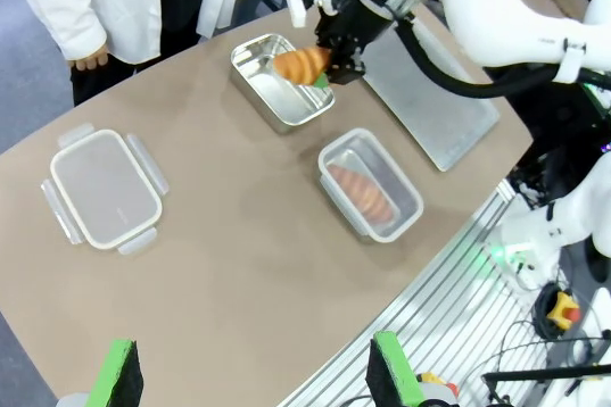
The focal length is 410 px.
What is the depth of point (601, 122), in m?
1.386
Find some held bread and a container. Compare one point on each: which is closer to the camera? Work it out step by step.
Held bread: at (299, 65), depth: about 56.5 cm
Container: at (279, 92), depth: about 74.5 cm
Compare the depths: 56.5 < 74.5
Answer: held bread
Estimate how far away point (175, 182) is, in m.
0.657
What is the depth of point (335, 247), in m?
0.691
